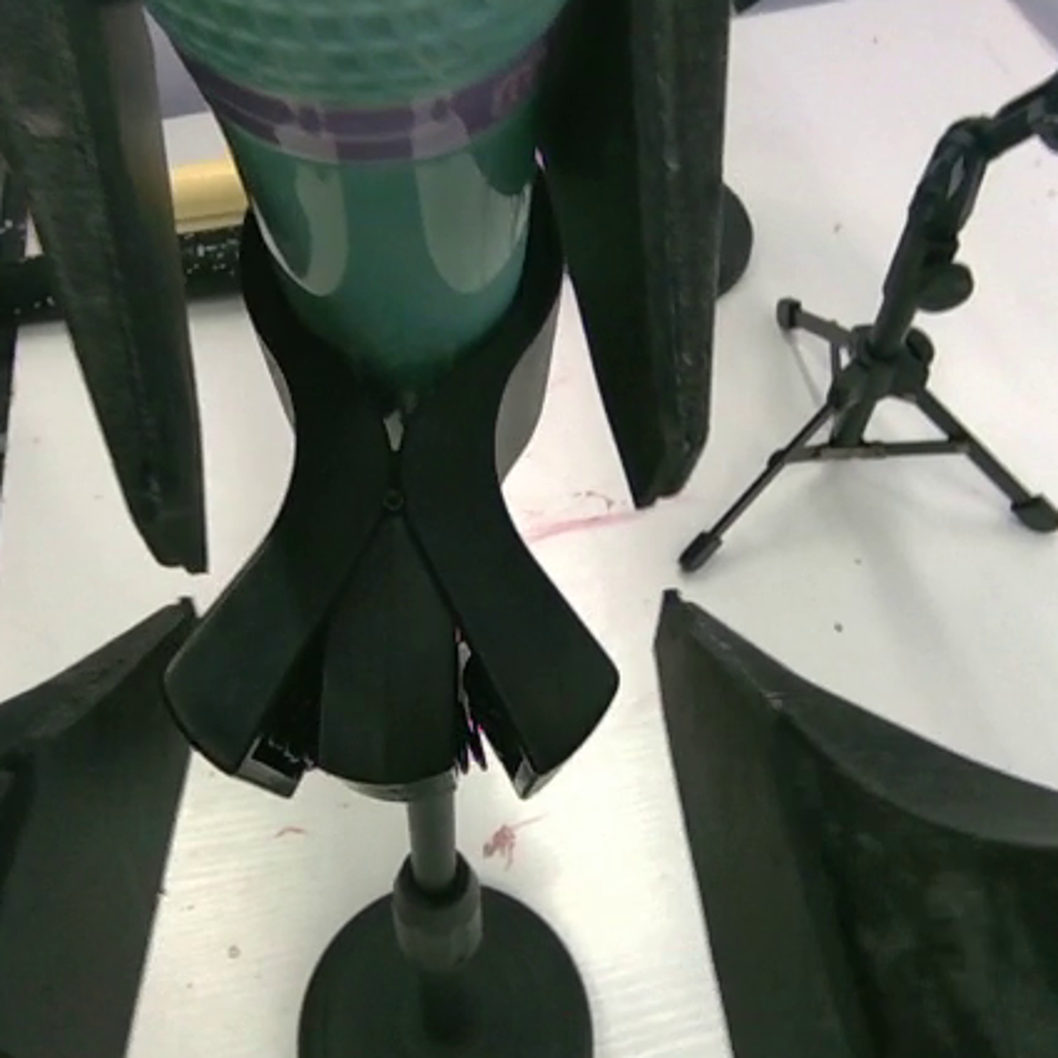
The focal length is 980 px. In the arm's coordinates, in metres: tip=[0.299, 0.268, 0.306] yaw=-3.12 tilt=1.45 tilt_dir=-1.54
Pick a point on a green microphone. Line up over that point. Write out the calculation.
Green microphone: pixel (354, 33)
Where the gripper would land: (429, 627)
Error right in the image ≈ 0.003 m
Error up in the image ≈ 0.004 m
Image right, in the arm's axes = (cos(yaw), sin(yaw)) = (cos(-3.12), sin(-3.12)) = (-1.000, -0.022)
Image up, in the arm's axes = (-sin(yaw), cos(yaw)) = (0.022, -1.000)
Move = error right × image right + error up × image up = 0.003 × (-1.000, -0.022) + 0.004 × (0.022, -1.000) = (-0.003, -0.004) m
Target = tip + move = (0.299, 0.268) + (-0.003, -0.004) = (0.296, 0.264) m
Distance to move = √((-0.003)² + (-0.004)²) = 0.005 m
Lined up already (within 0.02 m)? 0.005 < 0.02, so yes
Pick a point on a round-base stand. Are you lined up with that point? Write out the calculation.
Round-base stand: pixel (521, 1001)
Where the gripper would land: (429, 627)
Error right in the image ≈ 0.009 m
Error up in the image ≈ -0.022 m
Image right, in the arm's axes = (cos(yaw), sin(yaw)) = (cos(-3.12), sin(-3.12)) = (-1.000, -0.022)
Image up, in the arm's axes = (-sin(yaw), cos(yaw)) = (0.022, -1.000)
Move = error right × image right + error up × image up = 0.009 × (-1.000, -0.022) + (-0.022) × (0.022, -1.000) = (-0.009, 0.022) m
Target = tip + move = (0.299, 0.268) + (-0.009, 0.022) = (0.290, 0.290) m
Distance to move = √((-0.009)² + 0.022²) = 0.024 m
Lined up (within 0.02 m)? 0.024 ≥ 0.02, so no
